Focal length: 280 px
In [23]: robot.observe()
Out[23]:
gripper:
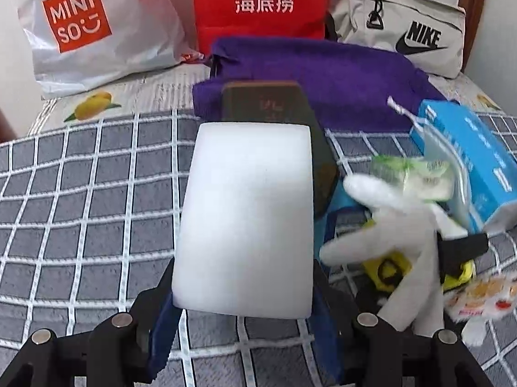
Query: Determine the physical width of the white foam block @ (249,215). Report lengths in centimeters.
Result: approx. 4.8 centimetres
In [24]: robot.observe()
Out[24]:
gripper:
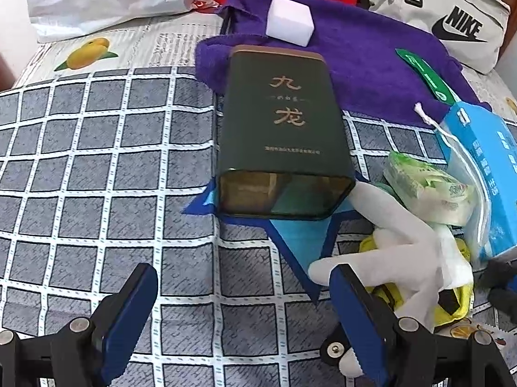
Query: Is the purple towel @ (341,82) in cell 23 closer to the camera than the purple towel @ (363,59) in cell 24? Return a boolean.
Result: false
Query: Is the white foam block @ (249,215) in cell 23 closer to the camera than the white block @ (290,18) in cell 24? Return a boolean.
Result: true
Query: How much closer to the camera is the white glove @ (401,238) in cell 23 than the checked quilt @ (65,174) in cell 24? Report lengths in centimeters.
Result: 5.6 centimetres
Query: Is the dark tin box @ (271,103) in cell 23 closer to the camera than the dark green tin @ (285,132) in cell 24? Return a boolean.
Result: false
